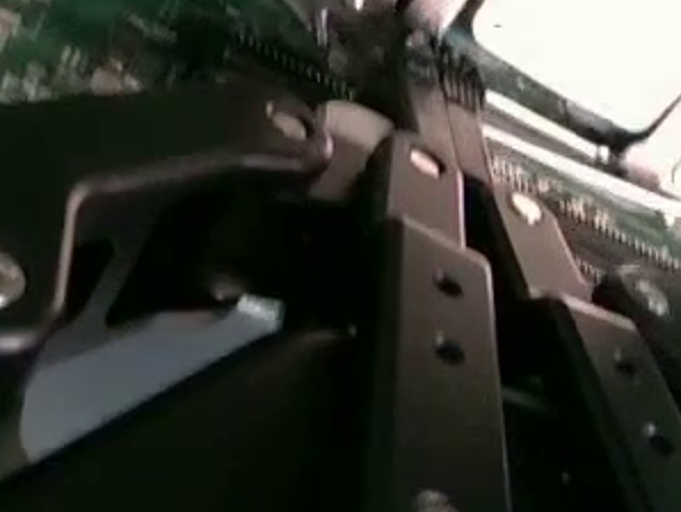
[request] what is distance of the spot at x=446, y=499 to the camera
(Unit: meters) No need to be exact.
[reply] Around 0.07 m.
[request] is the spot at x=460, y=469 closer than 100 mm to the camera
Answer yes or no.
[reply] Yes
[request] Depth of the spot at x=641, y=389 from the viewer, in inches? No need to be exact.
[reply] Its depth is about 4 in.
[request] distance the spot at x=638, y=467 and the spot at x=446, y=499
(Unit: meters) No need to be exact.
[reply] Best guess: 0.02 m.
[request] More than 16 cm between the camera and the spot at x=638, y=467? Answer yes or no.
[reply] No
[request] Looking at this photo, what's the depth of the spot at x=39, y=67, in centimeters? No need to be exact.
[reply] About 16 cm from the camera.
